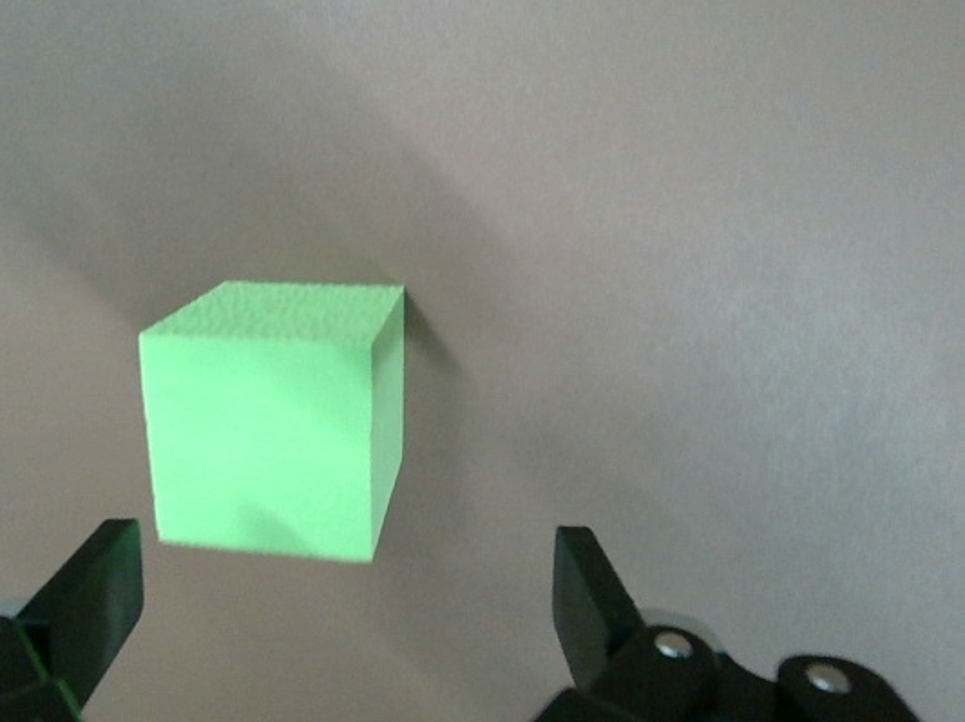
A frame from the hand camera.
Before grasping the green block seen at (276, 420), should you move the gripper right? No.
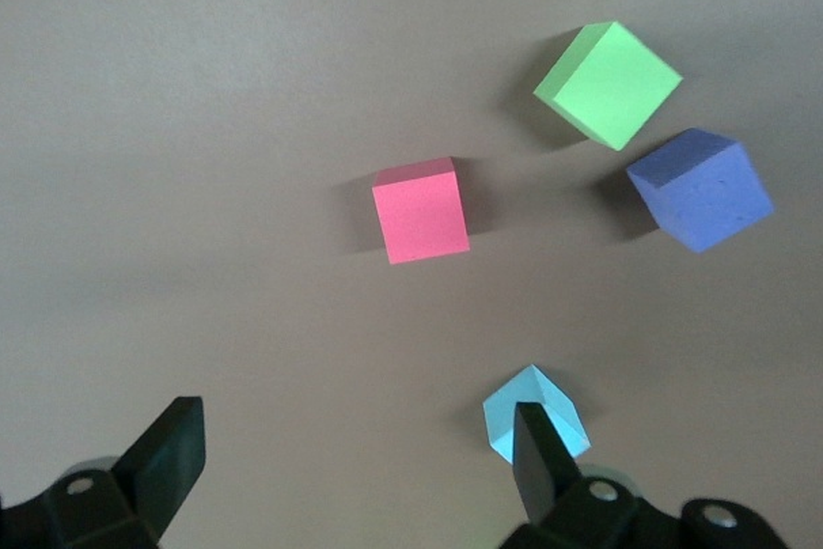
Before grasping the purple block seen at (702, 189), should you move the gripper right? Yes.
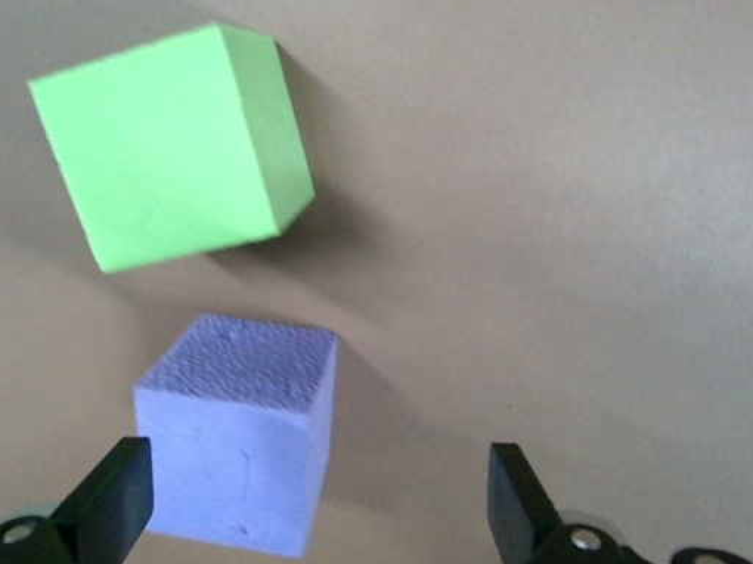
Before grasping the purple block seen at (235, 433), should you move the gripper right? No.
